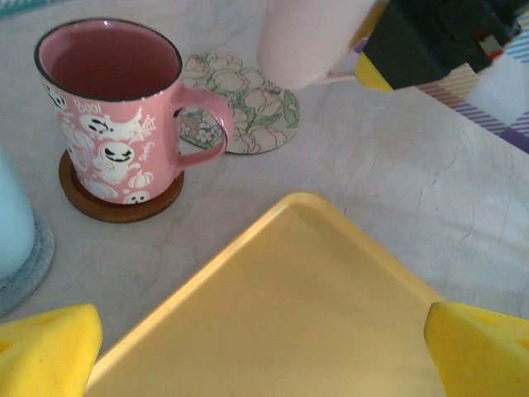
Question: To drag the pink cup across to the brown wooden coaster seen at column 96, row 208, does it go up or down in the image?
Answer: down

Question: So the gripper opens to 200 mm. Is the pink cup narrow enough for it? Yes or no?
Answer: Yes.

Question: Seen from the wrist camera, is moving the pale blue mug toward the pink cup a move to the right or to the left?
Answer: right

